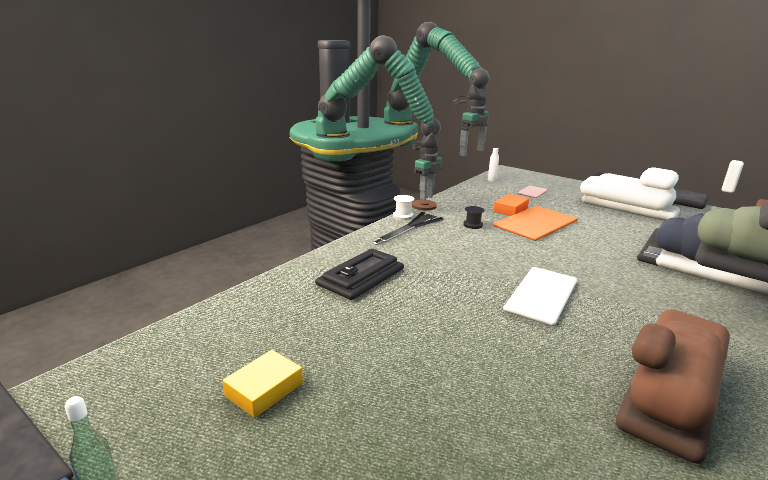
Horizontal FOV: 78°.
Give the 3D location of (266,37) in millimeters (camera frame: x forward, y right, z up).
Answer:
(3242, -803, 1384)

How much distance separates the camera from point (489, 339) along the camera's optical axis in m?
1.091

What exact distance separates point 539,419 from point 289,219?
3061 millimetres

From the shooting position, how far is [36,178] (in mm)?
2391

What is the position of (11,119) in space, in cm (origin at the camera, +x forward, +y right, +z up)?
(224.7, -176.4, 57.1)

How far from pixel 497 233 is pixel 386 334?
2.381ft

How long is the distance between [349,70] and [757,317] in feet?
4.648

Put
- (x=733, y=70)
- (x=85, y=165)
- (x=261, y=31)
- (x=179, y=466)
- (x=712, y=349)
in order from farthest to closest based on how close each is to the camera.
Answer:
(x=261, y=31)
(x=733, y=70)
(x=85, y=165)
(x=712, y=349)
(x=179, y=466)

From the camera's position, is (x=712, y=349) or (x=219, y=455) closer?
(x=219, y=455)

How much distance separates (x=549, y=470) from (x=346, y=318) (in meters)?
0.559

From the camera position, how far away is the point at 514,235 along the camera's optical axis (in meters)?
1.648

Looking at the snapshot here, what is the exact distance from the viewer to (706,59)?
2.806m

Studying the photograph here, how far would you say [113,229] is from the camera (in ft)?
9.072

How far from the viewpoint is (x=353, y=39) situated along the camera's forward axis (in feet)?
12.829

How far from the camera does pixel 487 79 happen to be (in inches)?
66.65

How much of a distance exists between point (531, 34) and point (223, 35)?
209.6 cm

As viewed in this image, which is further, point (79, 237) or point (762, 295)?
point (79, 237)

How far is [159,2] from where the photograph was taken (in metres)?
2.633

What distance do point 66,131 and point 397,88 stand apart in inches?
68.65

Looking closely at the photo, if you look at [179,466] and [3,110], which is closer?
[179,466]

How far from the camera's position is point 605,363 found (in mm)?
1021

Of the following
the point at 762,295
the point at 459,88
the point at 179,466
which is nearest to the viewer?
the point at 179,466

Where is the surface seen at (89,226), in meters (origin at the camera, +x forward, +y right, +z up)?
(2.655, -1.648, 0.076)
